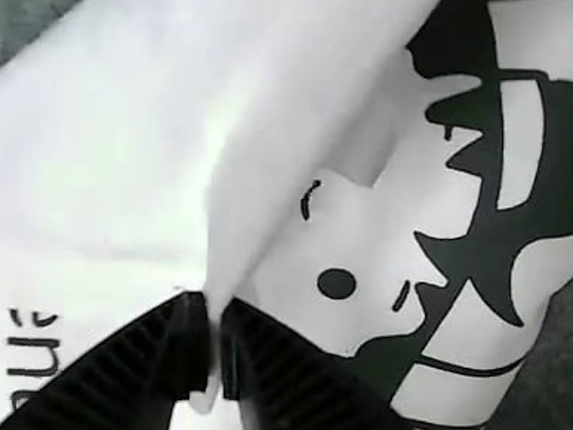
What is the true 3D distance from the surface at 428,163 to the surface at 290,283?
0.047 m

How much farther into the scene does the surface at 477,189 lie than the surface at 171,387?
0.058 m

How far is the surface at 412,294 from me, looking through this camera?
0.181 m

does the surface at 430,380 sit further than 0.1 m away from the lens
yep

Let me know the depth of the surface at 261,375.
0.107 m

